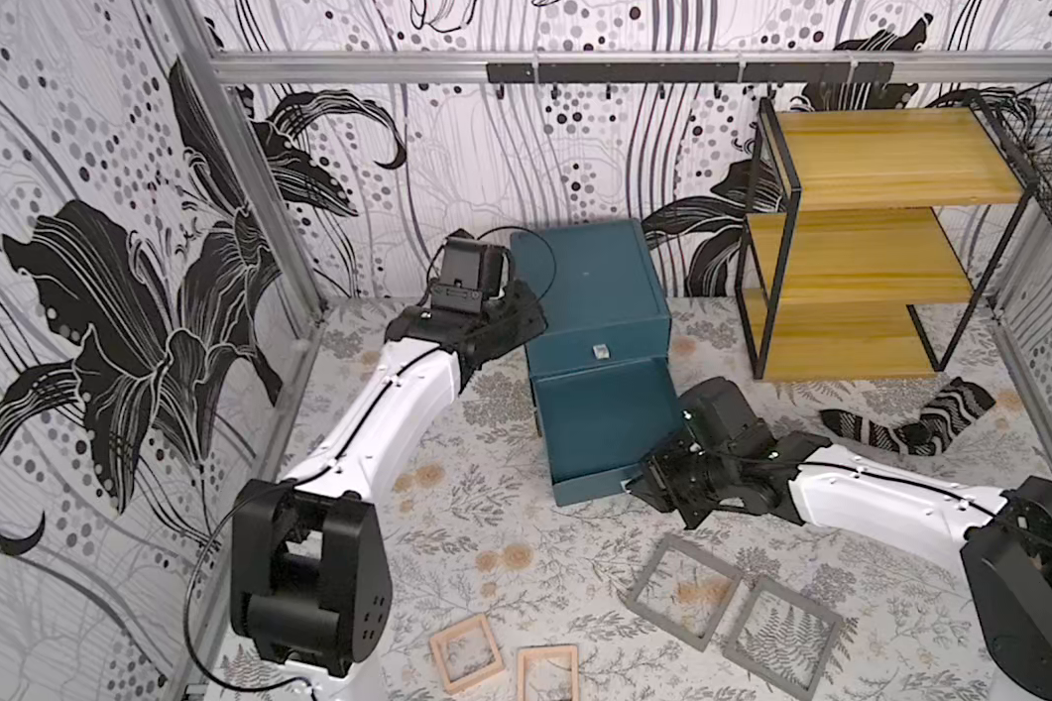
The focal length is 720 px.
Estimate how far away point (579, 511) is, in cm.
98.2
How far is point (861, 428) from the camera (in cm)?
103.5
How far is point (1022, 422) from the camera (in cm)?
107.9
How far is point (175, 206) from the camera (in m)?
0.893
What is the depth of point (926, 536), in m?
0.539
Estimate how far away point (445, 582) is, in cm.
92.6
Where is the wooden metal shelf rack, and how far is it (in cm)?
(873, 240), 108.1 cm
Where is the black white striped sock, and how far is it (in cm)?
(962, 400), 107.5 cm
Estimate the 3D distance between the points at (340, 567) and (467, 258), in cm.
32.1
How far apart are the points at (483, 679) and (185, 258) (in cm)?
64.1
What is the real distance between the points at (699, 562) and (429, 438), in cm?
42.8
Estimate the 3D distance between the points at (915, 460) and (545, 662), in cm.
57.5
